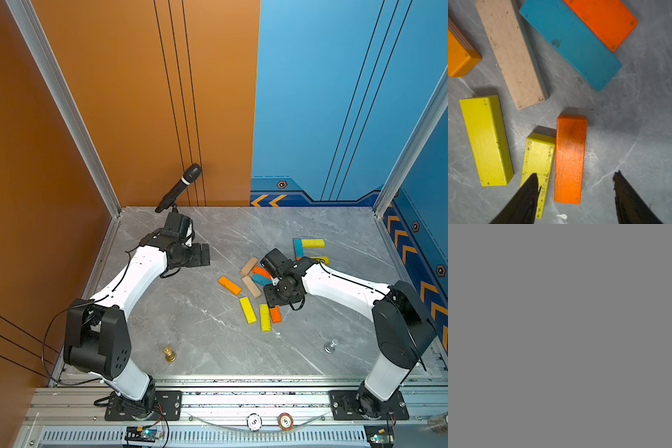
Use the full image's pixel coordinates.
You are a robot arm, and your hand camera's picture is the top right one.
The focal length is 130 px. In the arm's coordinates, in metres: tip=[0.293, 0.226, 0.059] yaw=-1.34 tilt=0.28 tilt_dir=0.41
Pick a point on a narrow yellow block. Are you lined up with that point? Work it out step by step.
Narrow yellow block: at (539, 152)
Spot straight below the gripper: (579, 155)
Gap right in the picture: about -0.041 m
Gap up in the picture: about 0.001 m
Picture right, in the arm's axes = (cos(yaw), sin(yaw)) = (cos(-1.34), sin(-1.34)) = (0.229, -0.973)
Picture up, in the arm's axes = (-sin(yaw), cos(yaw)) = (0.973, 0.229)
Move = gap right * picture right + gap up * picture up = -0.041 * (0.229, -0.973) + 0.001 * (0.973, 0.229) = (-0.008, 0.040) m
Target = tip + move = (0.293, 0.226) + (-0.008, 0.040) = (0.285, 0.266) m
Distance to move = sqrt((-0.008)^2 + 0.040^2) = 0.041 m
Lined up (within 0.02 m)? 0.041 >= 0.02, so no
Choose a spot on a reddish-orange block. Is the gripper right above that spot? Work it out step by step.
Reddish-orange block: at (569, 158)
Spot straight below the gripper: (579, 155)
Gap right in the picture: about -0.010 m
Gap up in the picture: about -0.004 m
Picture right, in the arm's axes = (cos(yaw), sin(yaw)) = (cos(-1.34), sin(-1.34)) = (0.229, -0.973)
Picture up, in the arm's axes = (-sin(yaw), cos(yaw)) = (0.973, 0.229)
Move = gap right * picture right + gap up * picture up = -0.010 * (0.229, -0.973) + (-0.004) * (0.973, 0.229) = (-0.006, 0.009) m
Target = tip + move = (0.293, 0.226) + (-0.006, 0.009) = (0.287, 0.235) m
Distance to move = sqrt((-0.006)^2 + 0.009^2) = 0.011 m
Lined up (within 0.02 m)? 0.011 < 0.02, so yes
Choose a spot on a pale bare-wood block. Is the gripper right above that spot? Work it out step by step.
Pale bare-wood block: at (510, 51)
Spot straight below the gripper: (579, 155)
Gap right in the picture: about -0.061 m
Gap up in the picture: about 0.091 m
Picture right, in the arm's axes = (cos(yaw), sin(yaw)) = (cos(-1.34), sin(-1.34)) = (0.229, -0.973)
Picture up, in the arm's axes = (-sin(yaw), cos(yaw)) = (0.973, 0.229)
Move = gap right * picture right + gap up * picture up = -0.061 * (0.229, -0.973) + 0.091 * (0.973, 0.229) = (0.075, 0.080) m
Target = tip + move = (0.293, 0.226) + (0.075, 0.080) = (0.368, 0.306) m
Distance to move = sqrt(0.075^2 + 0.080^2) = 0.110 m
Lined up (within 0.02 m)? 0.110 >= 0.02, so no
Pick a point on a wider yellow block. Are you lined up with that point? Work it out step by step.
Wider yellow block: at (486, 139)
Spot straight below the gripper: (579, 155)
Gap right in the picture: about -0.093 m
Gap up in the picture: about 0.013 m
Picture right, in the arm's axes = (cos(yaw), sin(yaw)) = (cos(-1.34), sin(-1.34)) = (0.229, -0.973)
Picture up, in the arm's axes = (-sin(yaw), cos(yaw)) = (0.973, 0.229)
Move = gap right * picture right + gap up * picture up = -0.093 * (0.229, -0.973) + 0.013 * (0.973, 0.229) = (-0.009, 0.093) m
Target = tip + move = (0.293, 0.226) + (-0.009, 0.093) = (0.284, 0.319) m
Distance to move = sqrt((-0.009)^2 + 0.093^2) = 0.093 m
Lined up (within 0.02 m)? 0.093 >= 0.02, so no
